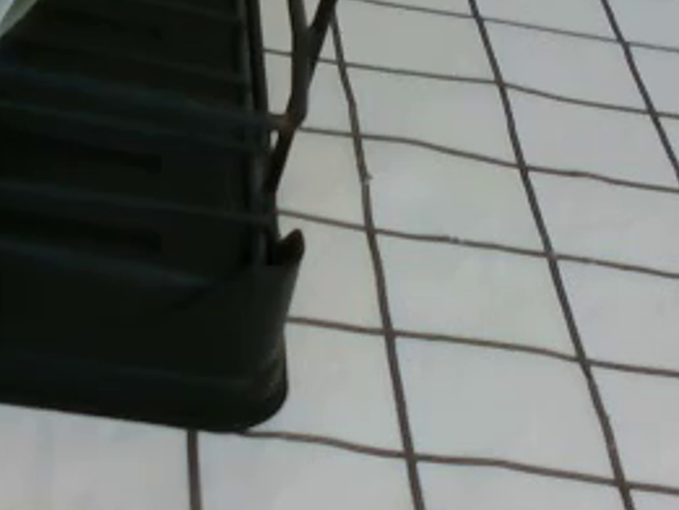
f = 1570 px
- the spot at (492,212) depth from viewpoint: 36.1 centimeters
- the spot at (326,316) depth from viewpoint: 31.7 centimeters
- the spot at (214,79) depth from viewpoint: 35.1 centimeters
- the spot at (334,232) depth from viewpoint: 33.9 centimeters
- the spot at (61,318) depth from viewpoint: 27.1 centimeters
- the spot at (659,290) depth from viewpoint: 35.6 centimeters
